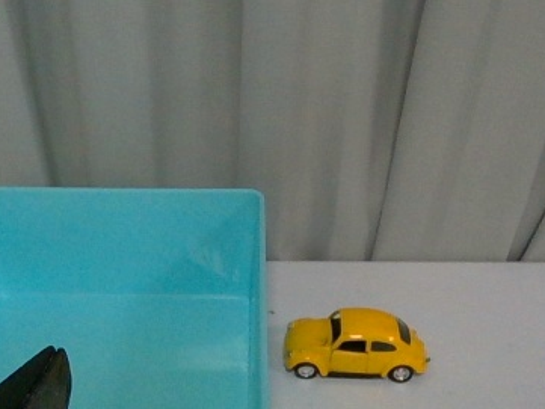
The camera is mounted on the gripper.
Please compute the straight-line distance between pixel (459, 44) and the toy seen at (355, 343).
About 232 mm
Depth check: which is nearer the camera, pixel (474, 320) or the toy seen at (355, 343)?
The toy seen at (355, 343)
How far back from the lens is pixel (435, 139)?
About 500 mm
